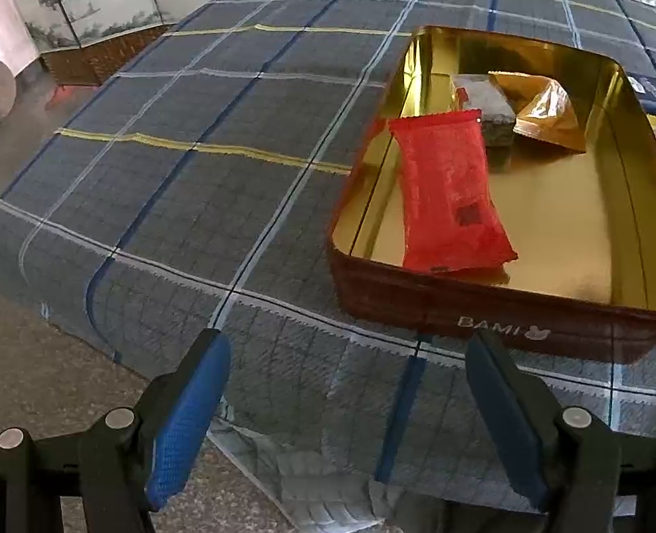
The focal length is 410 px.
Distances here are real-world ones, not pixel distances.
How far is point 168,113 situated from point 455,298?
31.6cm

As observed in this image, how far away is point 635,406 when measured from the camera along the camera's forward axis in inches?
6.06

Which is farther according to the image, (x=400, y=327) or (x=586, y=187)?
(x=586, y=187)

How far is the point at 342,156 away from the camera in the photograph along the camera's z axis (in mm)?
280

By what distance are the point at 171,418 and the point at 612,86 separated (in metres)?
0.360

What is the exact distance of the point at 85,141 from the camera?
1.147 feet

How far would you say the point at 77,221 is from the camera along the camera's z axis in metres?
0.284

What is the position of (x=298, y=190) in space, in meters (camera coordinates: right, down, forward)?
(-0.019, -0.050, 0.266)

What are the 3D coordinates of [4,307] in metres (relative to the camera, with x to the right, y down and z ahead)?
(-1.066, 0.163, 1.037)

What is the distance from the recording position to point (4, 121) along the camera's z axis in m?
1.921

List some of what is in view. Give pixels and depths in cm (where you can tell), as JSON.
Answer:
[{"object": "gold-lined tin", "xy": [641, 303]}, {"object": "dark block", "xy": [488, 117], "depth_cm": 24.5}, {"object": "red packet", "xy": [448, 197], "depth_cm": 22.1}, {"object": "orange pouch", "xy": [548, 110], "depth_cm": 24.0}]

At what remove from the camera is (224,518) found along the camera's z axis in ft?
2.269

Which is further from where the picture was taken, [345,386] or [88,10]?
[88,10]

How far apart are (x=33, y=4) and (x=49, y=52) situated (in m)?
0.304

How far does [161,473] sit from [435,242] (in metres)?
0.177

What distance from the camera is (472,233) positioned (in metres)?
0.209

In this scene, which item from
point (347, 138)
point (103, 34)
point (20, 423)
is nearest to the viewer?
point (347, 138)

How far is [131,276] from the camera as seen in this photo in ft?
0.802
